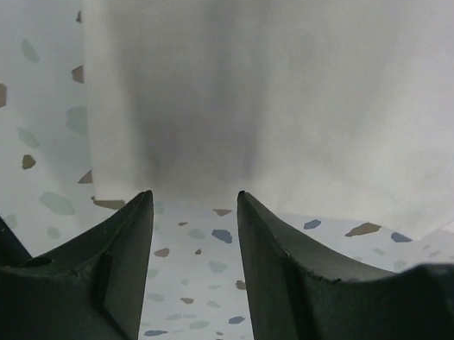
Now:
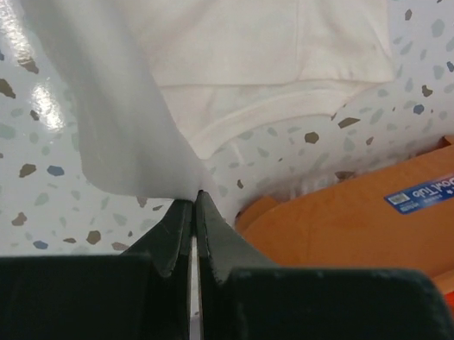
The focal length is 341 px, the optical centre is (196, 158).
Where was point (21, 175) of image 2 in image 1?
[348, 234]
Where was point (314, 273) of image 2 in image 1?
on the gripper
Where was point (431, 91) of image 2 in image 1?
out of view
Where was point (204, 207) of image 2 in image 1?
on the gripper
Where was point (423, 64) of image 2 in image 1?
out of view
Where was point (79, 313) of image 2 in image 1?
on the gripper
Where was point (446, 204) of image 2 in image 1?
out of view
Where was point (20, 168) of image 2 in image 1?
[356, 226]
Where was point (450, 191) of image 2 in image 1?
out of view
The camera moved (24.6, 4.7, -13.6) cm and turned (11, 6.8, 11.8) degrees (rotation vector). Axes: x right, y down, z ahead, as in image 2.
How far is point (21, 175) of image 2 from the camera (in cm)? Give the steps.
Match in image 1: (348, 234)
Lens distortion: small
Without the rotation = (348, 234) rotated by (-11, -6.8, -11.8) degrees = (327, 271)
Shift in x = 327 − 21 = 306 px
Pixels from centre = 327 − 196 = 131 px
Depth = (focal length × move right − pixels from centre × move ahead) / shift = (341 × 24.6 − 131 × (-13.6)) / 306 = (8388.6 − (-1781.6)) / 306 = 10170.2 / 306 = 33.2 cm
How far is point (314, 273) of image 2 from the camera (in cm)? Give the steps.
Match in image 1: it moves with the camera, so can't triangulate
Estimated depth ≈ 3.3 cm
